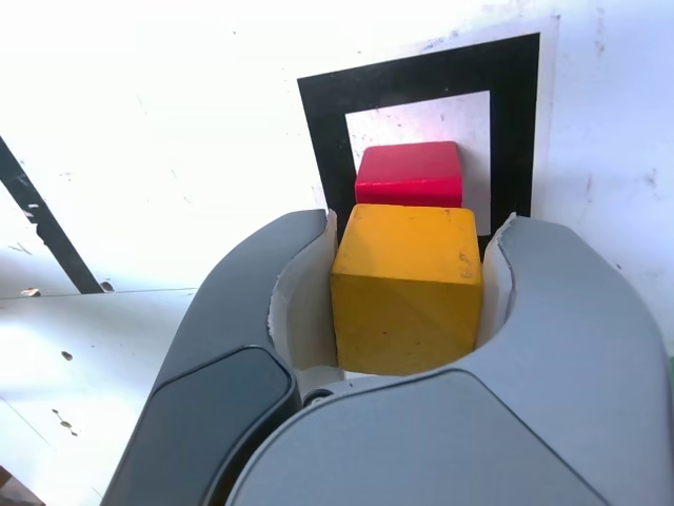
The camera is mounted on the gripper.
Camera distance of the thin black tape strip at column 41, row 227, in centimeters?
25.5 cm
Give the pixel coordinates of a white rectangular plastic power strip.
No white rectangular plastic power strip in view, so I can't say.
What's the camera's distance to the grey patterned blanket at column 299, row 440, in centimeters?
I don't see the grey patterned blanket anywhere in the frame.
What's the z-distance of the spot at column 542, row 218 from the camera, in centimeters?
19.6 cm
